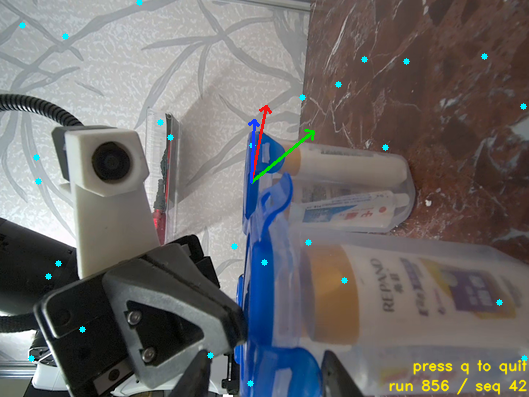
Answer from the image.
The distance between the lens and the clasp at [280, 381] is 95 mm.
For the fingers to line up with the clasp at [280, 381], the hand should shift 6 mm to the right.
